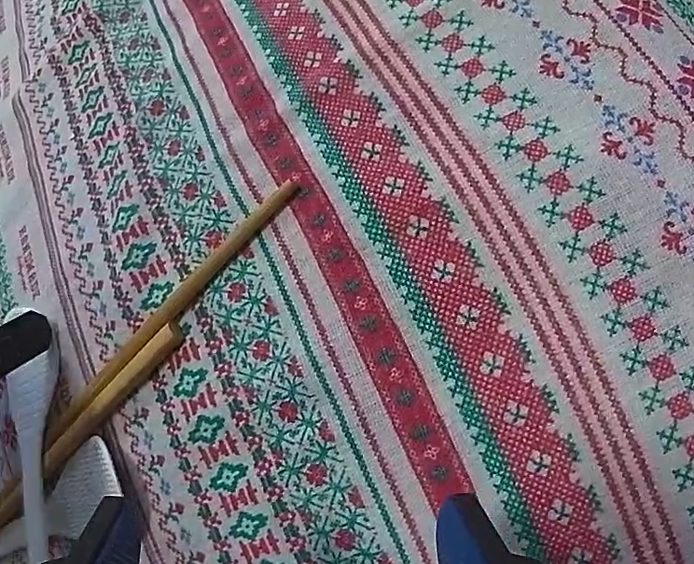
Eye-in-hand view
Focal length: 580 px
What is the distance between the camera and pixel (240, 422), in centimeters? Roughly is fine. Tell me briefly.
The camera is separated from pixel (240, 422) by 19 centimeters.
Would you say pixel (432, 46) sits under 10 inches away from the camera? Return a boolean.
true
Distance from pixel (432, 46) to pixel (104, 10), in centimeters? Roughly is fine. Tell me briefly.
Taking depth into account, pixel (104, 10) and pixel (432, 46) are 17 centimeters apart.
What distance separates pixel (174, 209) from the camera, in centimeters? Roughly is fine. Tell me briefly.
The range from the camera to pixel (174, 209) is 21 centimeters.
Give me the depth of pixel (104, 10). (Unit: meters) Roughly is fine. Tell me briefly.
Pixel (104, 10) sits 0.24 meters from the camera.
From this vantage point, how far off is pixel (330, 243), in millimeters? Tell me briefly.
From the lens, pixel (330, 243) is about 181 millimeters away.
